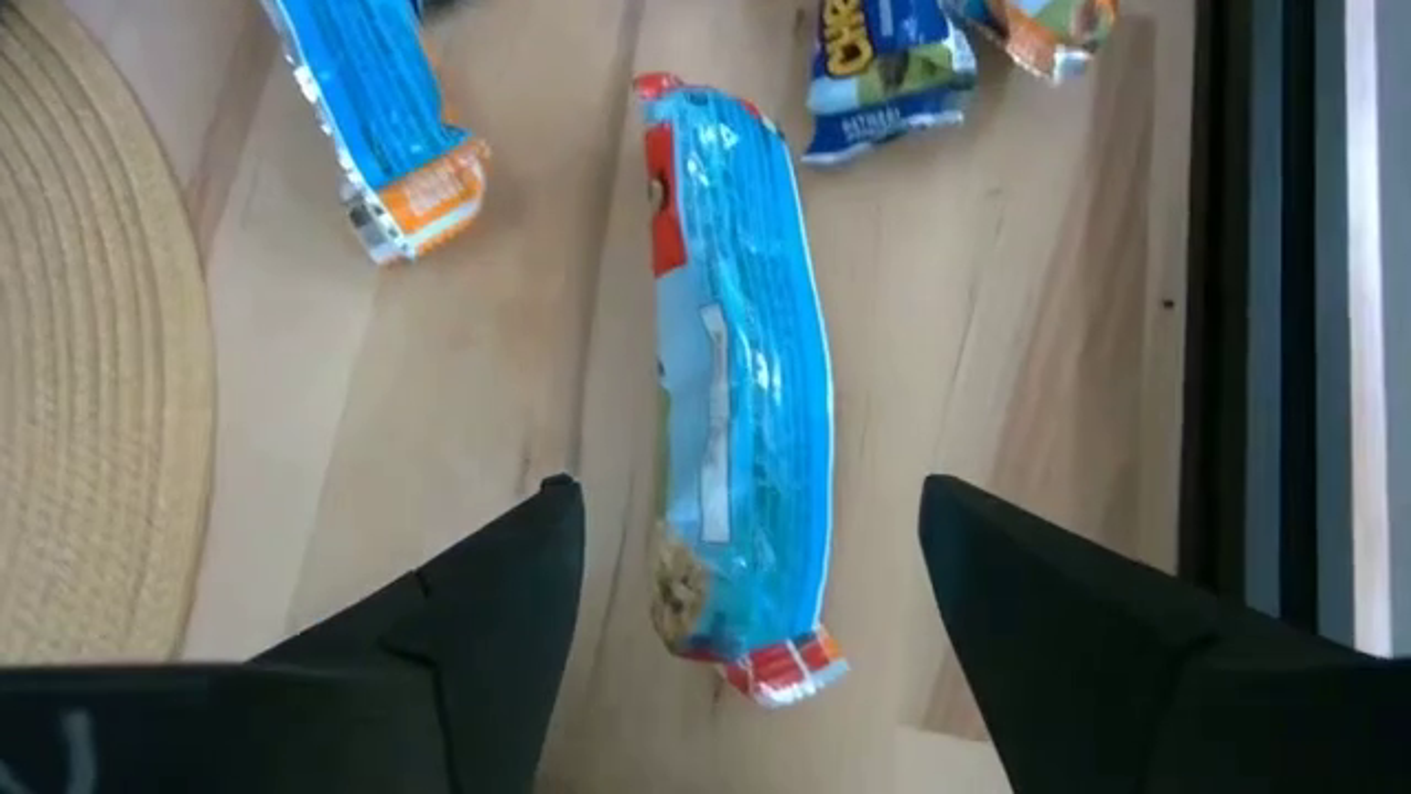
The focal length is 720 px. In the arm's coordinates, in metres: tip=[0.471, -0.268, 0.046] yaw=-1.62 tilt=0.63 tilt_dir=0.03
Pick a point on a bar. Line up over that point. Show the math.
Bar: at (739, 398)
Spot straight below the gripper: (765, 526)
Offset right in the picture ≈ -0.004 m
Offset up in the picture ≈ 0.024 m
Picture right, in the arm's axes = (cos(yaw), sin(yaw)) = (cos(-1.62), sin(-1.62)) = (-0.049, -0.999)
Picture up, in the arm's axes = (-sin(yaw), cos(yaw)) = (0.999, -0.049)
Move = offset right × picture right + offset up × picture up = -0.004 × (-0.049, -0.999) + 0.024 × (0.999, -0.049) = (0.024, 0.003) m
Target = tip + move = (0.471, -0.268) + (0.024, 0.003) = (0.495, -0.265) m
Length of the move = √(0.024² + 0.003²) = 0.024 m
Lined up before the move (within 0.02 m)? 0.024 ≥ 0.02, so no
